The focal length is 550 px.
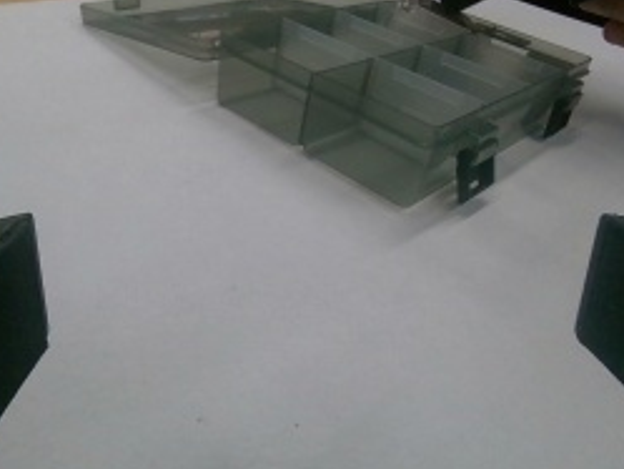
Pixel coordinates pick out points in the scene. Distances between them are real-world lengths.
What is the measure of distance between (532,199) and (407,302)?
11.4 cm

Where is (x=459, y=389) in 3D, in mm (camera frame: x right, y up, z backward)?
(45, -48, -174)

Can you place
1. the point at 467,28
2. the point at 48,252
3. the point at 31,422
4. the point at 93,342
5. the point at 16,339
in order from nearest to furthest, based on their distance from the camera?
the point at 16,339 < the point at 31,422 < the point at 93,342 < the point at 48,252 < the point at 467,28

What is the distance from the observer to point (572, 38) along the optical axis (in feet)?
1.757

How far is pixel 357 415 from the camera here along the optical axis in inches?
6.22

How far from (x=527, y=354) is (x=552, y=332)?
18 mm

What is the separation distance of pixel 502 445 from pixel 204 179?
0.499 feet

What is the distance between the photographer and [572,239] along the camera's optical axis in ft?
0.839

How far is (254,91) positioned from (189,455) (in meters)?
0.188

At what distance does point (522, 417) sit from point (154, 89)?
0.240 m

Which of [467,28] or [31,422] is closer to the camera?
[31,422]

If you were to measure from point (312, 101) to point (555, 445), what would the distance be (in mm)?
163

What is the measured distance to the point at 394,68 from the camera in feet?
0.890

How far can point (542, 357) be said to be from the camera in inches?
7.58

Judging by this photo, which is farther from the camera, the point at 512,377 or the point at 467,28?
the point at 467,28

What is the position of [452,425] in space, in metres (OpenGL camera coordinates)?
(0.040, -0.055, -0.162)

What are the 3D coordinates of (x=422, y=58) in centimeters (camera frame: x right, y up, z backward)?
(6.0, 9.8, -30.9)

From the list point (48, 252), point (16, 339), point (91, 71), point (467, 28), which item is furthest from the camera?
point (467, 28)

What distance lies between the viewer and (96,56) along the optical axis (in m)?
0.317

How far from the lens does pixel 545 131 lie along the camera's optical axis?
33.2 cm

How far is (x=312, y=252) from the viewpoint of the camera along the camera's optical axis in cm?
21.2

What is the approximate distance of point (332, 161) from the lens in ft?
0.848

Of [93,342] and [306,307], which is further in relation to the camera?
[306,307]
